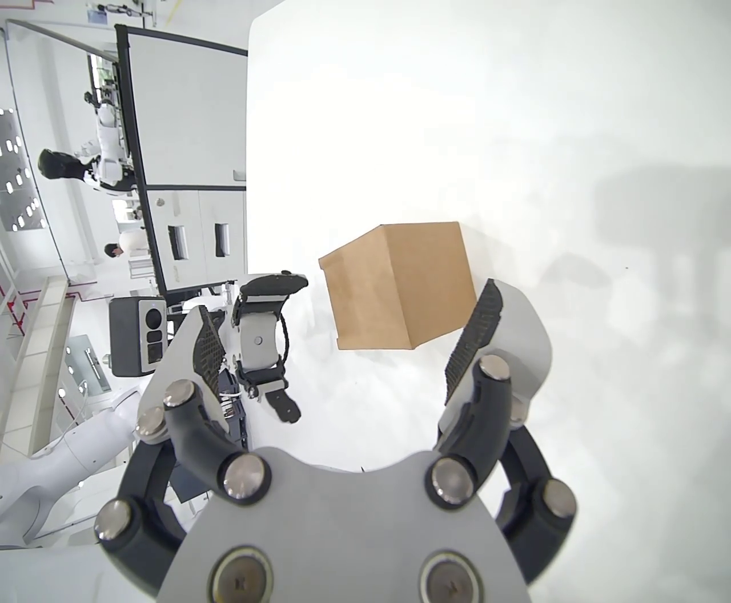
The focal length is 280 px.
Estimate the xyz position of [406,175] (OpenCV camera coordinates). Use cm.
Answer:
(4.6, -10.3, 24.7)

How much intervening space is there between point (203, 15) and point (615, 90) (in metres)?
5.175

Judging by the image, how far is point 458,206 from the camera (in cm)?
21.1

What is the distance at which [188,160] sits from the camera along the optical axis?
75.1 centimetres

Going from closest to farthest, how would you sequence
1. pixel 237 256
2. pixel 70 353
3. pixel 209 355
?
pixel 209 355 < pixel 237 256 < pixel 70 353

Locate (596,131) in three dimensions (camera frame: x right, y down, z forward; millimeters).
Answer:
(129, -83, 133)

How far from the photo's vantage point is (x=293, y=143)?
0.408m

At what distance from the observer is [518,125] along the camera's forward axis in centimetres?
16.5

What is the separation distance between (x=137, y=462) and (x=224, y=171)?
910 mm

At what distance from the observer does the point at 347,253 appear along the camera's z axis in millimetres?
198

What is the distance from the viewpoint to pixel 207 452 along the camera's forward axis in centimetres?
6.3

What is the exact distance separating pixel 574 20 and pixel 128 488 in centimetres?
27.2

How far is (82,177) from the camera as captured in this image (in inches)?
70.83

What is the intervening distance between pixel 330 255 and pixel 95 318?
7340 millimetres

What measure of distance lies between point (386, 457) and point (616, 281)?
325 mm

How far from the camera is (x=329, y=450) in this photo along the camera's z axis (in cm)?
49.6

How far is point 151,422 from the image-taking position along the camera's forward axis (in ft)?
0.239

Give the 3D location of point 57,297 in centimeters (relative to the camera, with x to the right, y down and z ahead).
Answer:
(-585.1, 17.4, 504.5)

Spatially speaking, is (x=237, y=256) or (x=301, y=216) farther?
(x=237, y=256)

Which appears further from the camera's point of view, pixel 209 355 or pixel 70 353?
pixel 70 353

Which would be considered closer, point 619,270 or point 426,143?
point 619,270

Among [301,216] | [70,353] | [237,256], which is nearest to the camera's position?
[301,216]

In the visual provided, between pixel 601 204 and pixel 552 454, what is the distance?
16.7 centimetres
